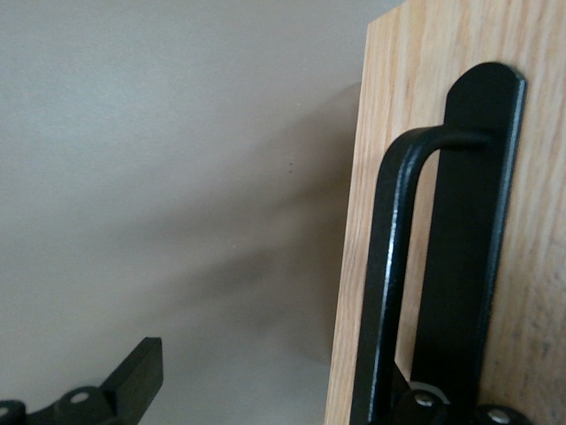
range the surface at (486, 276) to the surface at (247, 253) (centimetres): 27
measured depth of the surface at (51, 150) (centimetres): 28
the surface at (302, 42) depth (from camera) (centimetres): 33
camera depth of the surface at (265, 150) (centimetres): 34
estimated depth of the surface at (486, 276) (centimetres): 11
